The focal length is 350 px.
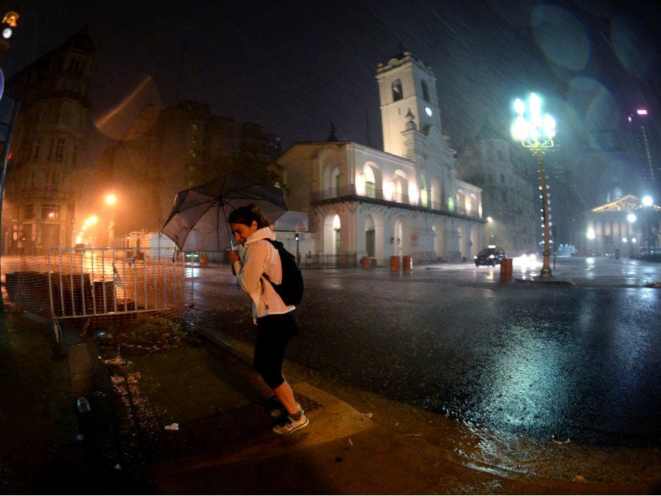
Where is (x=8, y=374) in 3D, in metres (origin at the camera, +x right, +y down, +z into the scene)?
(-2.99, 1.18, 2.89)

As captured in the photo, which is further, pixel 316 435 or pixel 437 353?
pixel 437 353

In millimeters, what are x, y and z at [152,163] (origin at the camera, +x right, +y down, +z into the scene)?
(-25655, -12240, 47194)

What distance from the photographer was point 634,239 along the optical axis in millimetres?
62651

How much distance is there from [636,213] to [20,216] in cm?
7154

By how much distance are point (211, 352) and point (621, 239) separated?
80074 mm

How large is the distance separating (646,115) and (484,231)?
30.1m

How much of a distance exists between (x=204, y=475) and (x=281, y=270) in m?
1.38

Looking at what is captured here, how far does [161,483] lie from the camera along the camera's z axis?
190 cm

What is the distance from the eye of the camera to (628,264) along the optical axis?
3082cm

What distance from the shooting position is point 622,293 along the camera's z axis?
455 inches

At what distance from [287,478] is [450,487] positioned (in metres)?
0.94

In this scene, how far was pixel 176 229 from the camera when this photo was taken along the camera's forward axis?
4935mm

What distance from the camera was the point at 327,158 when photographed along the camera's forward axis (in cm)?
3228

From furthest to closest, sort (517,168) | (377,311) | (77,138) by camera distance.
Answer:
(517,168)
(77,138)
(377,311)

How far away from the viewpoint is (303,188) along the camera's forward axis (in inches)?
1307

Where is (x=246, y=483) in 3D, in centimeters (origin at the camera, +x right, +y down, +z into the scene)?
(-49, 136, 197)

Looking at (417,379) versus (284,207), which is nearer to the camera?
(417,379)

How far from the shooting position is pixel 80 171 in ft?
140

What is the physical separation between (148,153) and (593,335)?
53.8m

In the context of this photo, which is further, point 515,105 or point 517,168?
point 517,168

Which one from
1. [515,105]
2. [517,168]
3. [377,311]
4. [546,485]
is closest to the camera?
[546,485]

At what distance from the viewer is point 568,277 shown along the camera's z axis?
58.2 feet
